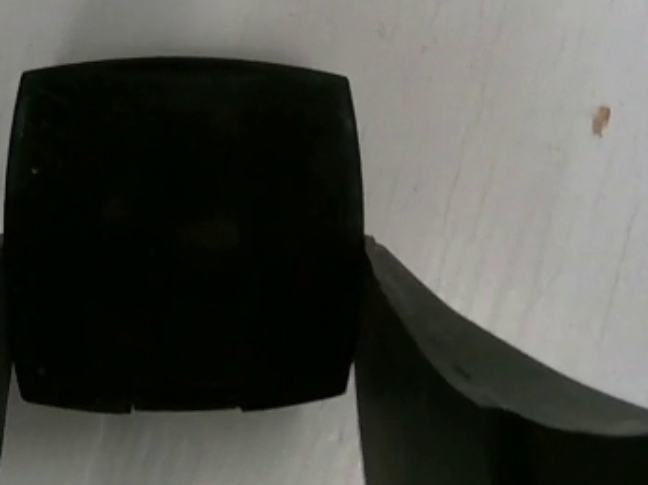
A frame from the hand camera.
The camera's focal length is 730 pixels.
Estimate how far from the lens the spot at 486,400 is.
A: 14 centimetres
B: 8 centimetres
B: 8 centimetres
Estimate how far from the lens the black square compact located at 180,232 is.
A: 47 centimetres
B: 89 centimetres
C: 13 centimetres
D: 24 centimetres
C: 13 centimetres
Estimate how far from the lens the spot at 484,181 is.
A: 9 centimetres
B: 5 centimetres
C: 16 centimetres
C: 16 centimetres
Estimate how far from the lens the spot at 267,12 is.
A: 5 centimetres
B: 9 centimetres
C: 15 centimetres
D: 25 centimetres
C: 15 centimetres
